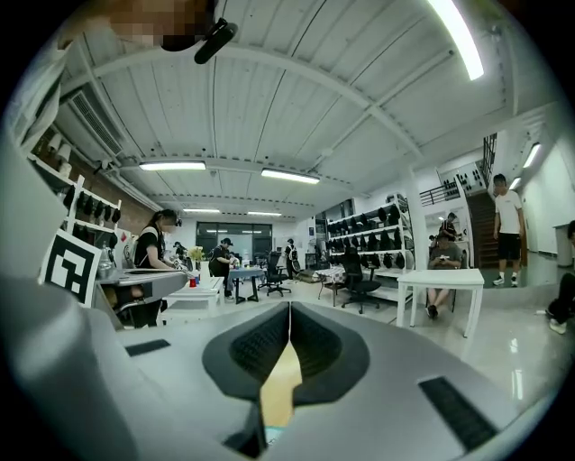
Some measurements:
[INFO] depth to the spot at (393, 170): 7.9 feet
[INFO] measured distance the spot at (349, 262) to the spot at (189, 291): 8.5 feet
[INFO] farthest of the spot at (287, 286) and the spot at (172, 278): the spot at (287, 286)
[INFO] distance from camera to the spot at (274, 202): 16.0 feet
